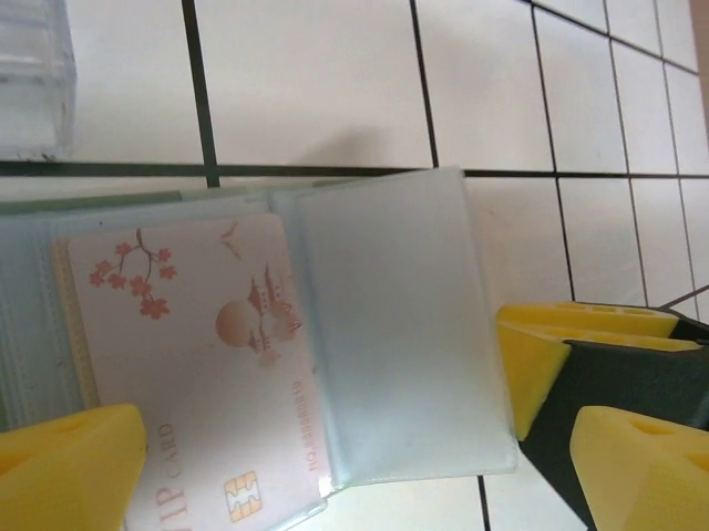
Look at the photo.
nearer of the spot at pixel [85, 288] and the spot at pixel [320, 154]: spot at pixel [85, 288]
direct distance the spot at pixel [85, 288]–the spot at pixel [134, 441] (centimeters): 3.9
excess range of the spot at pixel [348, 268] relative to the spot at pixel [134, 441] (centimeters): 4.6
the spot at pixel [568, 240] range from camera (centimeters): 25.2
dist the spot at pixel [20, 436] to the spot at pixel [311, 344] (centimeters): 7.7
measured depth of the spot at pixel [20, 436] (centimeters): 7.6
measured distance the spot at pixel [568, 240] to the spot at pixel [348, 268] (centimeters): 17.1
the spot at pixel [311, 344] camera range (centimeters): 13.8
